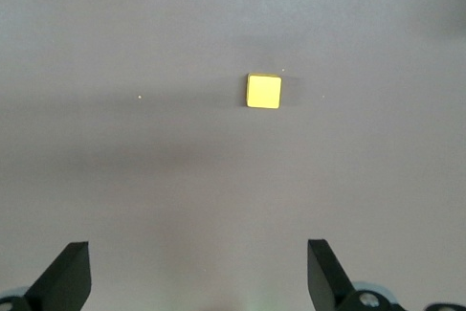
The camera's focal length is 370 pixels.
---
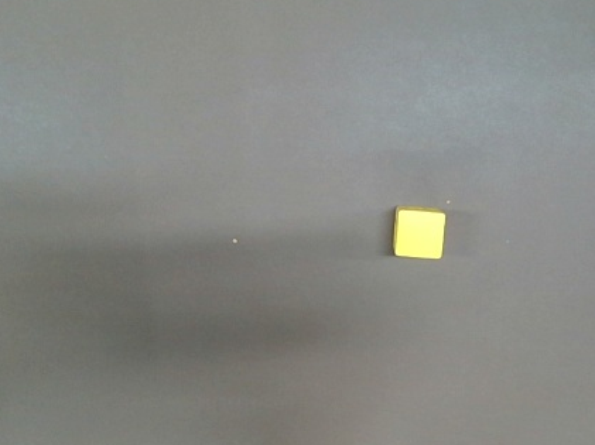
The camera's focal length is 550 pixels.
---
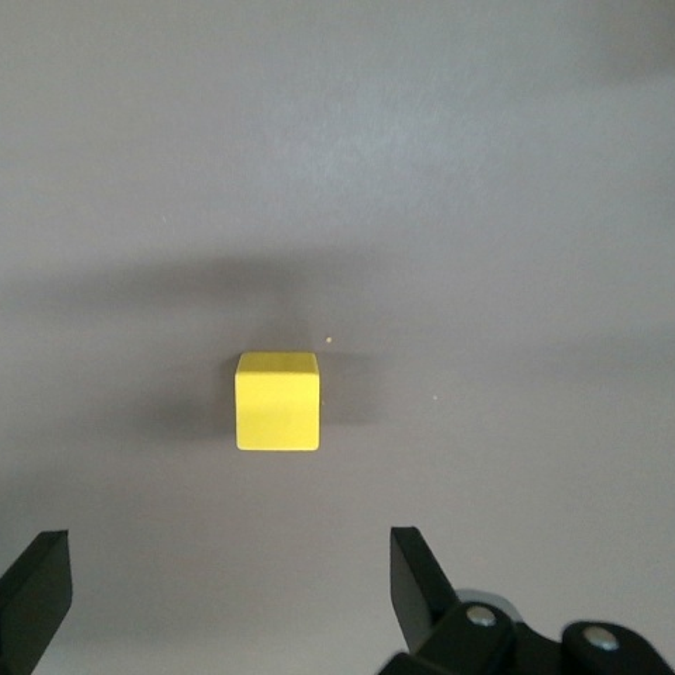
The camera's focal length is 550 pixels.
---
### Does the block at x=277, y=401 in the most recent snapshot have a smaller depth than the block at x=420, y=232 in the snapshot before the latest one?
Yep

